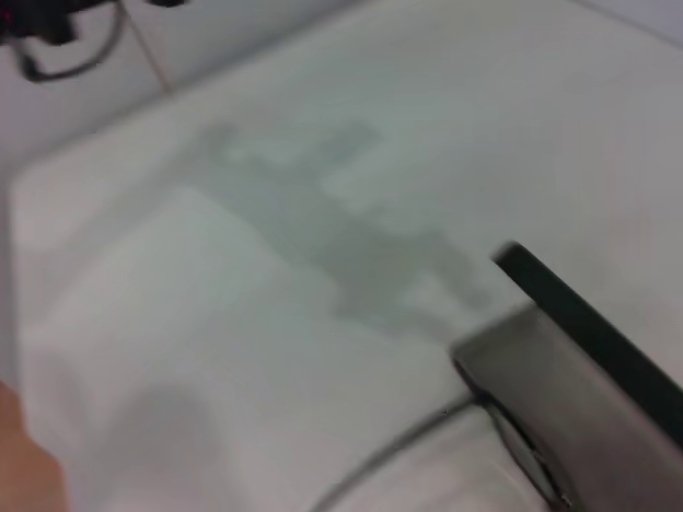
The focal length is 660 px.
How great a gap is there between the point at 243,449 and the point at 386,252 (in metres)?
0.154

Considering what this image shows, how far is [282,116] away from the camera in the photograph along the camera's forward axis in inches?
22.76

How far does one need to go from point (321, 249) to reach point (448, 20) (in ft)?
0.921

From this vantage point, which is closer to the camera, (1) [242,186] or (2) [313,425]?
(2) [313,425]

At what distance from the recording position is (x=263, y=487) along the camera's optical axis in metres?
0.350

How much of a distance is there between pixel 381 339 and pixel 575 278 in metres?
0.119

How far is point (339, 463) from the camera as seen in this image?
34.9 centimetres

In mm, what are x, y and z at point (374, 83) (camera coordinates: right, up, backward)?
(29, 148, -570)

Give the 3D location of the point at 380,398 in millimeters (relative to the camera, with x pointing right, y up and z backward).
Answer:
(22, -79, -367)

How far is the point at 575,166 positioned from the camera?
17.38 inches

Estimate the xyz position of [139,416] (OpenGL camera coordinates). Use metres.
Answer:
(-0.121, -0.096, -0.401)

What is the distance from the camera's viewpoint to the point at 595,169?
0.436 meters

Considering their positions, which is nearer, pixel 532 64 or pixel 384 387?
pixel 384 387

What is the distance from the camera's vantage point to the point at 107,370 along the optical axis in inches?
16.99

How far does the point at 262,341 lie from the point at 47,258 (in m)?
0.220

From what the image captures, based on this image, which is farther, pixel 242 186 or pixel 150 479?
pixel 242 186

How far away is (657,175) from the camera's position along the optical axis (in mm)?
424

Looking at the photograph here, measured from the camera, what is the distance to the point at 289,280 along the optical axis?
1.450 feet

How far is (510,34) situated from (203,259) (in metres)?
0.319

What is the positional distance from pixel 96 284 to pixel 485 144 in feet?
0.988

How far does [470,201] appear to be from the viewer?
17.59 inches
